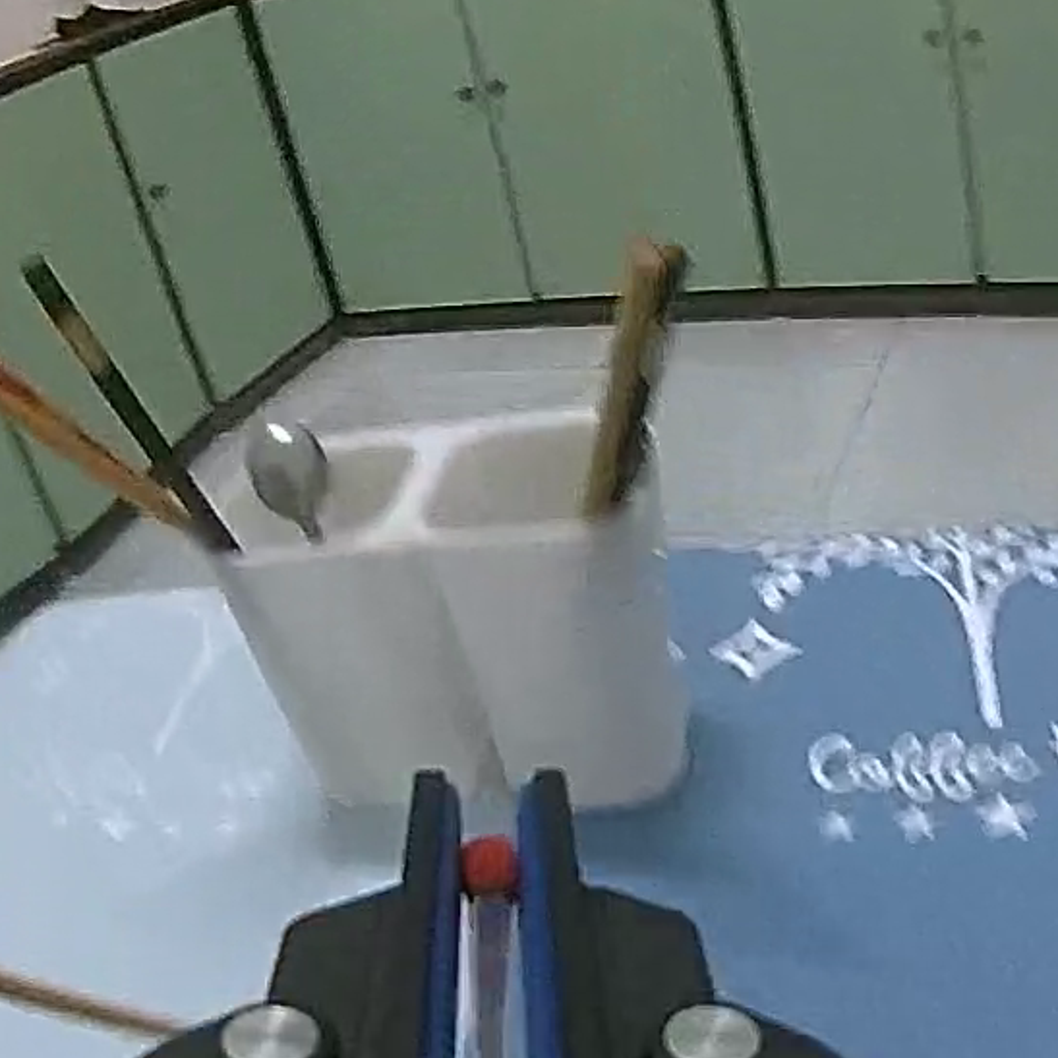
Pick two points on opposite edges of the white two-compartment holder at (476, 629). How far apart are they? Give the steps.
Physical size: about 14.2 cm
Edge pixels: (250, 646), (661, 599)
Size in the image = sqrt((661 - 250)^2 + (646 - 599)^2) = 414 px
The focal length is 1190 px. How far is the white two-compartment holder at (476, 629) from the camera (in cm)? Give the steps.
Depth = focal length * physical size / size in the image = 1190 * 14.2 / 414 = 40.8 cm
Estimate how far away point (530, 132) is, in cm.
205.3
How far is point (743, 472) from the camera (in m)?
1.617
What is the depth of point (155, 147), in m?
1.995
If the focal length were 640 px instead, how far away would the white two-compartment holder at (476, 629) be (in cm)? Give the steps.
Depth = focal length * physical size / size in the image = 640 * 14.2 / 414 = 22.0 cm
